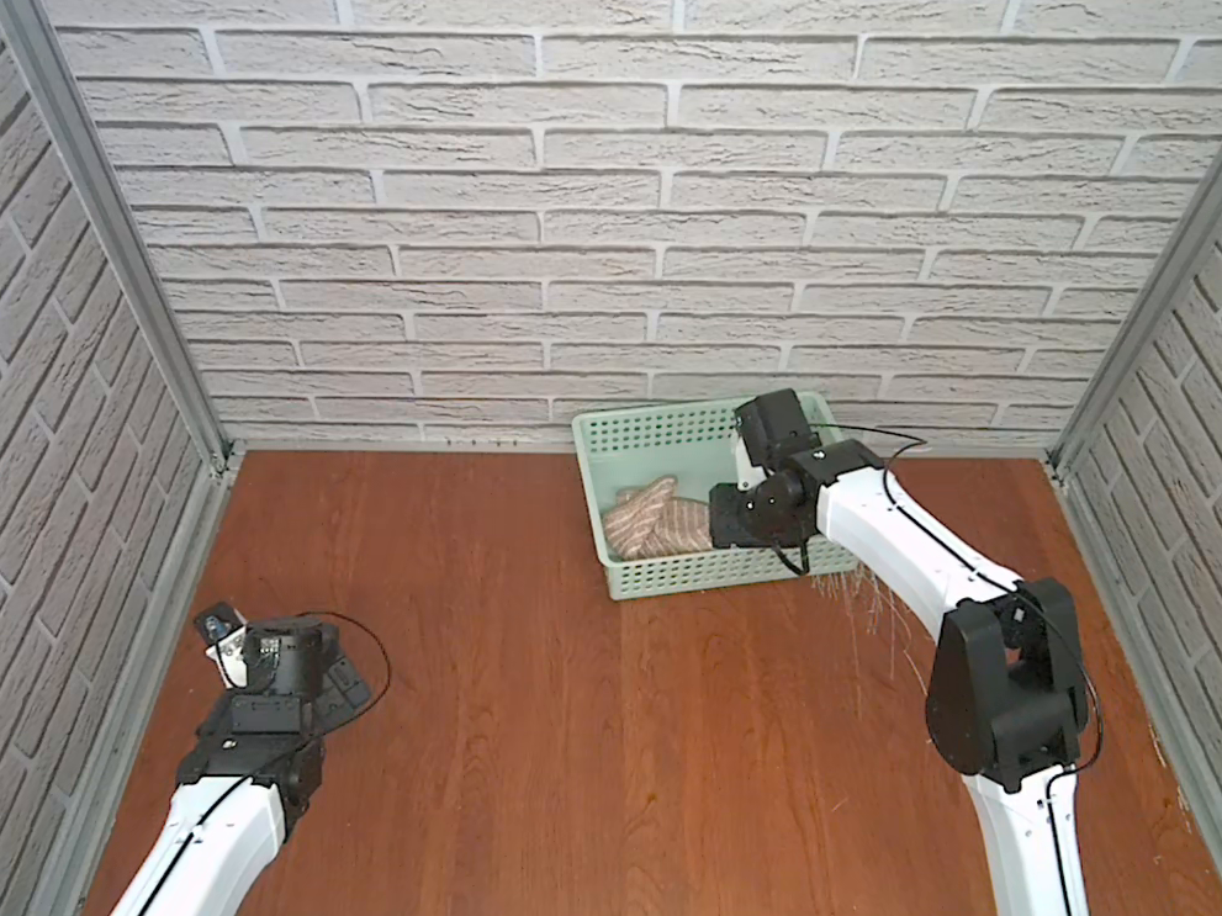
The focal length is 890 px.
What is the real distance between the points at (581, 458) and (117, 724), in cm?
62.3
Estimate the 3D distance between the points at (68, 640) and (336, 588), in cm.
28.5
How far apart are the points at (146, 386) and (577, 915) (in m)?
0.802
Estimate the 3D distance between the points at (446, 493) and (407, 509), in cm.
5.7
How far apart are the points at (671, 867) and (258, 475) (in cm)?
75.0
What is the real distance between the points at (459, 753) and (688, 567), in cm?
33.1
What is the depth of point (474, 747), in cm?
95.6
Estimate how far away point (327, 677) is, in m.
0.793
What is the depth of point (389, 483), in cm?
120.0
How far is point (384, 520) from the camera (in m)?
1.160
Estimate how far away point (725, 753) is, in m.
0.954
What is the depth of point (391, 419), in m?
1.239
